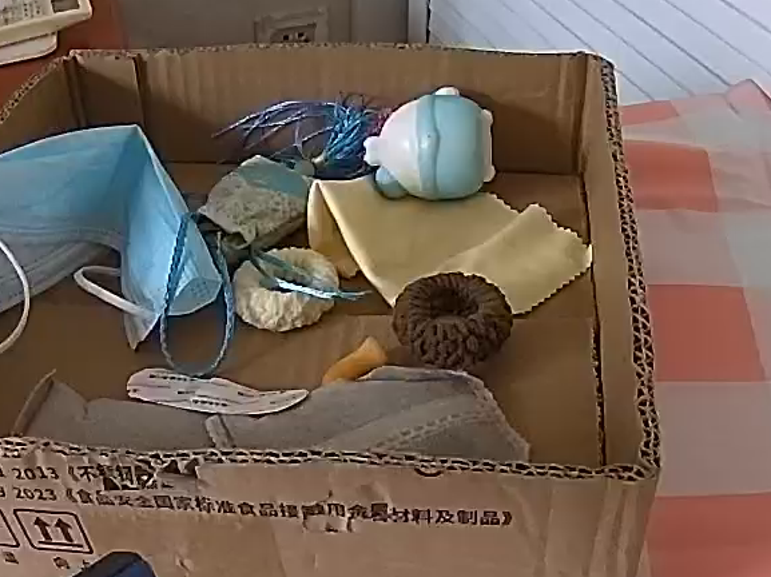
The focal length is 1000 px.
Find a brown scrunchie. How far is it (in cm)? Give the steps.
Position in the image: (452, 317)
Edges: (393, 321), (512, 321)
Apparent size = 512 - 393 = 119 px
Actual size ≈ 4.0 cm
Depth = focal length * actual size / apparent size = 1000 * 4.0 / 119 = 33.6 cm
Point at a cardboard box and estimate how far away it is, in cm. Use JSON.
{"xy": [541, 564], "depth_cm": 26.1}
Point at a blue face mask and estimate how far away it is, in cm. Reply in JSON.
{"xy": [36, 214], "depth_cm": 34.5}
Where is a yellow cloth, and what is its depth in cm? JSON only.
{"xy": [378, 238], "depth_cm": 38.9}
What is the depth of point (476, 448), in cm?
31.5
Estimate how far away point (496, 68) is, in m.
0.43
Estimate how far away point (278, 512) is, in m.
0.25
